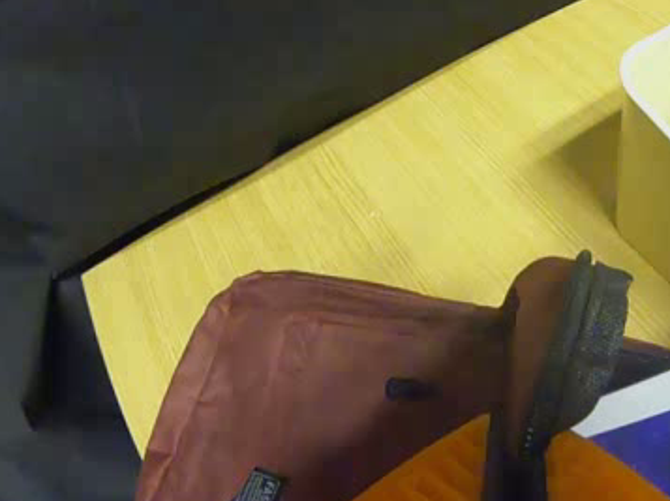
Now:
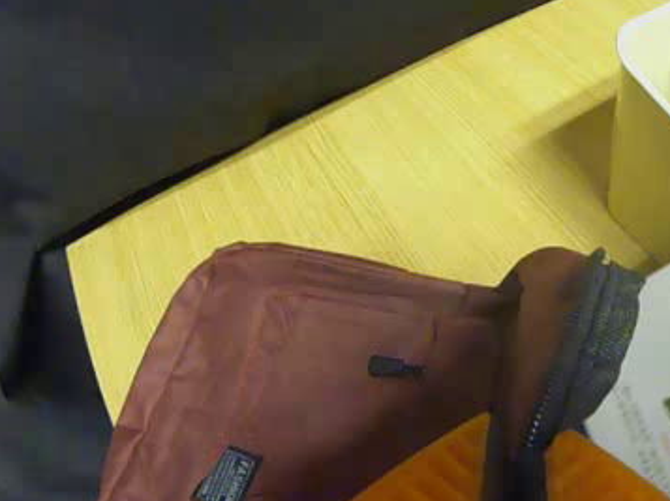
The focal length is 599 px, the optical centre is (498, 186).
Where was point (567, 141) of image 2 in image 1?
[573, 157]
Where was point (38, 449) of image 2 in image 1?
[66, 475]
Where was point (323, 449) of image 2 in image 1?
[344, 473]
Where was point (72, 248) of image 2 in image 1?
[87, 276]
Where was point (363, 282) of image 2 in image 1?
[376, 310]
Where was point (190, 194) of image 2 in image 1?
[201, 220]
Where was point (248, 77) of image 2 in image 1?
[253, 104]
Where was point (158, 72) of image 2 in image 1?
[163, 104]
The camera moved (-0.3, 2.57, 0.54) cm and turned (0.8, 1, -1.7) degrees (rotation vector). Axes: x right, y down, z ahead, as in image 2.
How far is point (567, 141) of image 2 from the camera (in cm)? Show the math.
Match in image 1: (573, 157)
Lens distortion: small
Corrected for the turn = (573, 157) rotated by (-0.8, -1, 1.7) degrees = (563, 168)
Parallax in y = 168 - 141 = 27 px
Pixels from centre = 168 - 186 = -18 px
Depth = (focal length * move down - pixels from centre * move ahead) / parallax = (599 * 2.57 - (-18) * 0.54) / 27 = (1539.43 - (-9.72)) / 27 = 1549.15 / 27 = 57.4 cm
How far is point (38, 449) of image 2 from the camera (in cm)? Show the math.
Match in image 1: (66, 475)
Lens distortion: too large to triangulate
Depth ~ 35.9 cm
